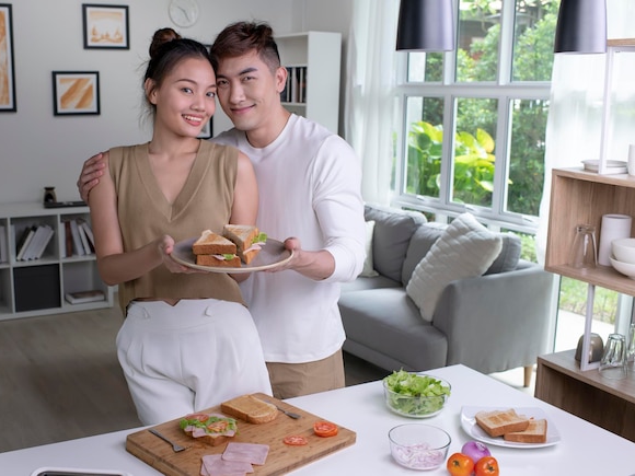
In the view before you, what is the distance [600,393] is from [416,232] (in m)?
1.75

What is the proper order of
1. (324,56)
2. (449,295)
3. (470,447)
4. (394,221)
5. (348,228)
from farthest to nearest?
(324,56)
(394,221)
(449,295)
(348,228)
(470,447)

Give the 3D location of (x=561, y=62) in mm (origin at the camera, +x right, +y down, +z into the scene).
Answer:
(1195, -859, 3996)

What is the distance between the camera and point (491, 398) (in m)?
1.96

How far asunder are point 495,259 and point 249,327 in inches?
93.8

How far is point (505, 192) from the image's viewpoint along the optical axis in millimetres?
4711

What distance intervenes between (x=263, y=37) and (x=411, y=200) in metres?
3.57

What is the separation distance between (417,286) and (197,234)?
2.43 meters

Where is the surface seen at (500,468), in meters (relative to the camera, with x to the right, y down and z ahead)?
(0.36, 0.46, 1.61)

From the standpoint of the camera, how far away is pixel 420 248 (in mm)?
4617

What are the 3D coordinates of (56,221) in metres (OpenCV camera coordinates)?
(-1.75, -0.11, 5.43)

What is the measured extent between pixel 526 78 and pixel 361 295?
152cm

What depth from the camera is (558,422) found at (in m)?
1.85

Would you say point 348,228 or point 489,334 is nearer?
point 348,228

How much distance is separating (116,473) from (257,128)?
965 millimetres

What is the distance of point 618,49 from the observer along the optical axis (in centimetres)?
272

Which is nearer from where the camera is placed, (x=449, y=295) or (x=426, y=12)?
(x=426, y=12)

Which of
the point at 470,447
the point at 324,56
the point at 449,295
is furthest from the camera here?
the point at 324,56

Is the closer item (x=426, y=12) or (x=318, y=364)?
(x=426, y=12)

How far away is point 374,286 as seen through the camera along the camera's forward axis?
15.6 ft

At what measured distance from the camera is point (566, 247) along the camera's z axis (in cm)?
303

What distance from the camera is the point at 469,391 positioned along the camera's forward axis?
79.0 inches

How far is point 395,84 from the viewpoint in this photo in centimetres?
543
